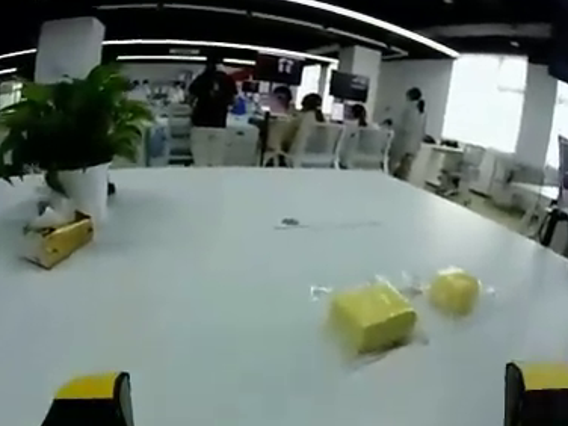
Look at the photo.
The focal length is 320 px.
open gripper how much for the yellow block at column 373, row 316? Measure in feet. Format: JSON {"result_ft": 0.3}
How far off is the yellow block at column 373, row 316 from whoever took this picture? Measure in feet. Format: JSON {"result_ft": 1.2}
